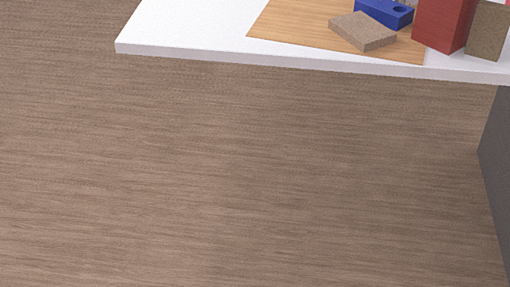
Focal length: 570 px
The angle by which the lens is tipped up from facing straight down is 50°.
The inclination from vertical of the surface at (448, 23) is 0°.
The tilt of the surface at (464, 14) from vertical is 0°.
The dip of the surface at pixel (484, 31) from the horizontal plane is 90°.
